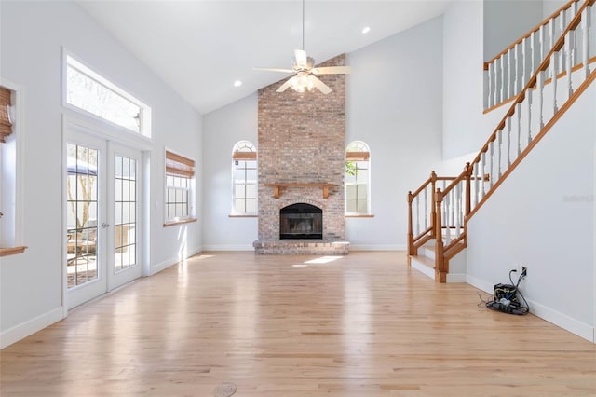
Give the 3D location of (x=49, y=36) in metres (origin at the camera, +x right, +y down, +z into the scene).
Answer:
(-2.37, -1.54, 2.91)

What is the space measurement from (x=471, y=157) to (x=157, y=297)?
643 centimetres

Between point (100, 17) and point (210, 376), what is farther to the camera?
point (100, 17)

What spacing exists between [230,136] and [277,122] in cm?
123

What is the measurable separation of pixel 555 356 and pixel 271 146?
249 inches

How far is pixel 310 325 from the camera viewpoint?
2893 millimetres

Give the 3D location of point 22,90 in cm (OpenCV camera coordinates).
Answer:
(-237, -93, 262)

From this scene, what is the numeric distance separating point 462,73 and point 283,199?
4.88 m

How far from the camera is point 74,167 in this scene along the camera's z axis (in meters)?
3.46

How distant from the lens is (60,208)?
3.06 m

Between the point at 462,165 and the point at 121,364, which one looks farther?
the point at 462,165

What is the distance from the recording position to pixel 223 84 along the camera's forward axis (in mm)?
6348

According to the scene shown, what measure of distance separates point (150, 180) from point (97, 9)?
7.85 feet

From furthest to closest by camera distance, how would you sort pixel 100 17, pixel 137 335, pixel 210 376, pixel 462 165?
pixel 462 165, pixel 100 17, pixel 137 335, pixel 210 376

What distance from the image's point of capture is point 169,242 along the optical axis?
225 inches

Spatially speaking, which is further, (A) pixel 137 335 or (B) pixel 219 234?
(B) pixel 219 234

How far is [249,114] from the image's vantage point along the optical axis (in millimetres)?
7562

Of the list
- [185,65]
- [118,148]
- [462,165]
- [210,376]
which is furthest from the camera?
[462,165]

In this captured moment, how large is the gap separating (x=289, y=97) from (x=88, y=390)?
678 centimetres

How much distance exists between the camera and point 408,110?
755 centimetres

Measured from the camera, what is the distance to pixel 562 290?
2797mm

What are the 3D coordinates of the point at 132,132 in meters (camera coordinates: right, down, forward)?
(-2.39, -0.95, 4.41)

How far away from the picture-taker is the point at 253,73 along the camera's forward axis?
6.39m
